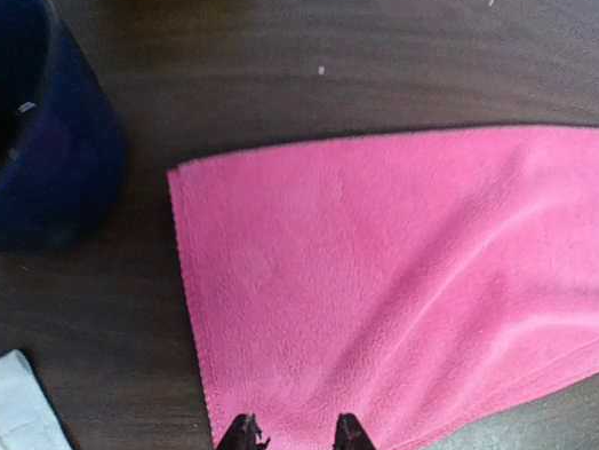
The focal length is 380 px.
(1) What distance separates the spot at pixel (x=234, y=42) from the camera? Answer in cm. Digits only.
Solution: 18.0
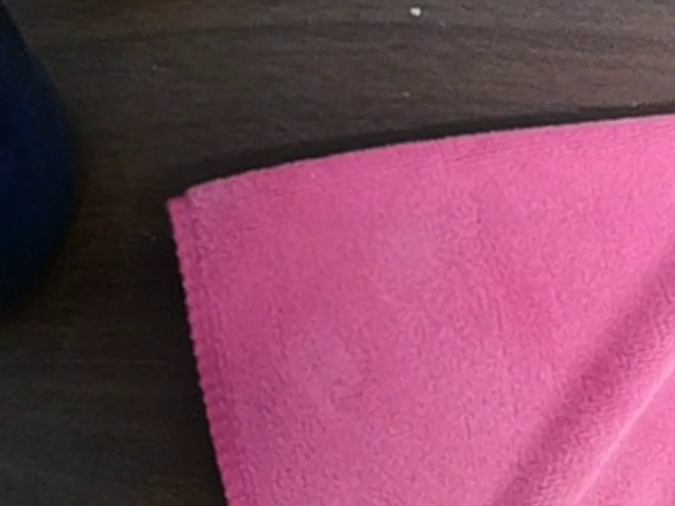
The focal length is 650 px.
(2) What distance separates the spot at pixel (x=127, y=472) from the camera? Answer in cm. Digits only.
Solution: 14.6
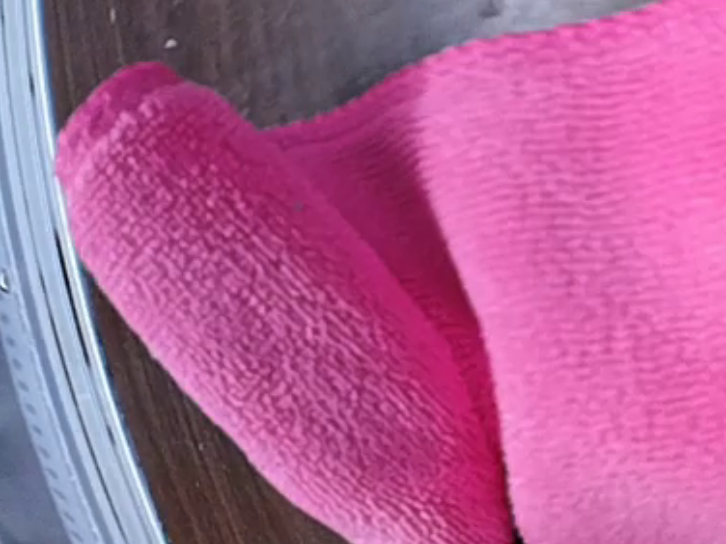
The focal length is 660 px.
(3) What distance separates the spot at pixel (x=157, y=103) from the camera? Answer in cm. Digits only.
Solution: 7.8
